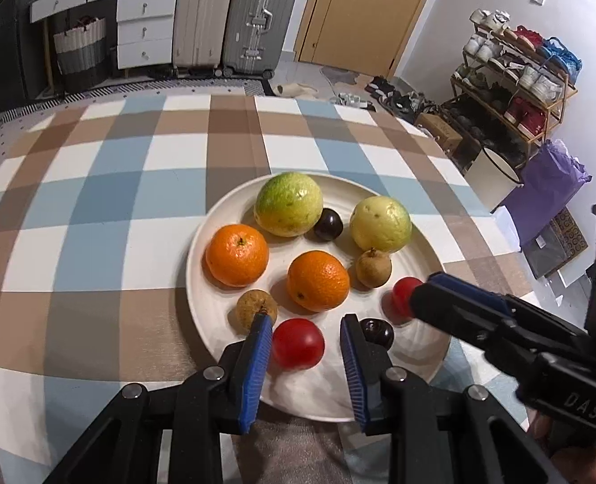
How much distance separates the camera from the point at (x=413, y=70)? ~210.8 cm
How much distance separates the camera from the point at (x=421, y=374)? ~17.5 cm
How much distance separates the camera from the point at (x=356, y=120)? ~45.0 cm
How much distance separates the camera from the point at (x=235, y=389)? ~7.0 cm
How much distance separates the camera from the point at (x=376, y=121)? ~47.1 cm
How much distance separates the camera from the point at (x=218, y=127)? ~34.0 cm
